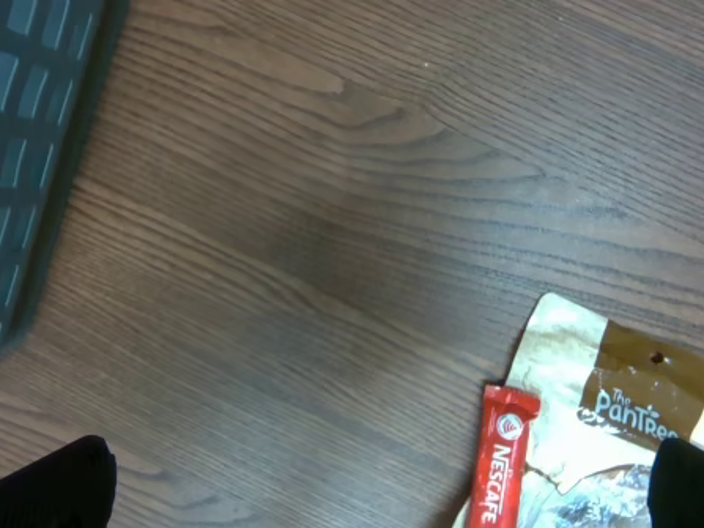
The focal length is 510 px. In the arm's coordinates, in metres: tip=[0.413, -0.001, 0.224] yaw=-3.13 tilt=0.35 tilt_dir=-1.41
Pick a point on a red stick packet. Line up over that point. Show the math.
Red stick packet: pixel (509, 404)
Spot straight below the gripper: (395, 300)
Gap right in the image ≈ 0.070 m
Gap up in the image ≈ -0.060 m
Image right, in the arm's axes = (cos(yaw), sin(yaw)) = (cos(-3.13), sin(-3.13)) = (-1.000, -0.012)
Image up, in the arm's axes = (-sin(yaw), cos(yaw)) = (0.012, -1.000)
Move = gap right × image right + gap up × image up = 0.070 × (-1.000, -0.012) + (-0.060) × (0.012, -1.000) = (-0.071, 0.059) m
New position = tip + move = (0.413, -0.001) + (-0.071, 0.059) = (0.342, 0.058) m
Length of the move = √((-0.071)² + 0.059²) = 0.092 m
Lined up to begin with (within 0.02 m)? 0.092 ≥ 0.02, so no
